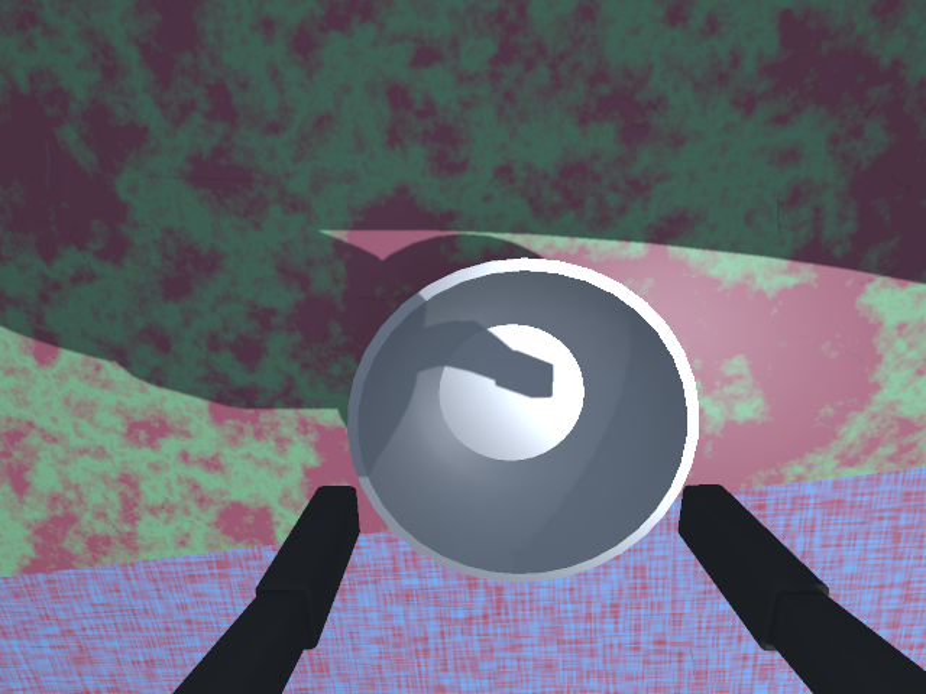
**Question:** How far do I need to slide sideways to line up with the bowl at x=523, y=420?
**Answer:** 0.9 centimetres to the right.

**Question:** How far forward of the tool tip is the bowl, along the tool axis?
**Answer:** Approximately 5.9 centimetres.

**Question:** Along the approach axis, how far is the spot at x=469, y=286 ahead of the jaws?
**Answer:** Approximately 3.9 centimetres.

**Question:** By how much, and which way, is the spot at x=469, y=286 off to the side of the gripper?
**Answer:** 1.1 centimetres to the left.

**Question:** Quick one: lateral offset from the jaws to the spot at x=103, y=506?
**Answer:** 16.1 centimetres to the left.

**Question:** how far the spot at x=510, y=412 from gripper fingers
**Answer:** Approximately 6.0 centimetres.

